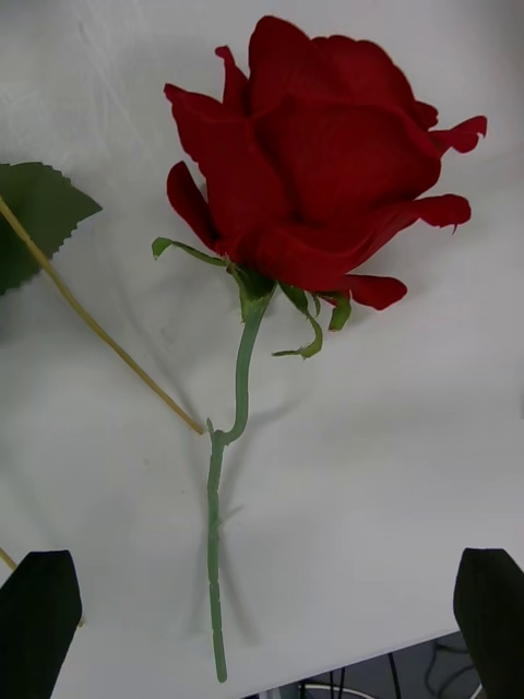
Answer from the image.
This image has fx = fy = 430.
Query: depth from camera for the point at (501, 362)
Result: 18.6 cm
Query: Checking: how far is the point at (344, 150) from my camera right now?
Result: 9.4 cm
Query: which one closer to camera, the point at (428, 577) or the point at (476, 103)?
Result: The point at (476, 103)
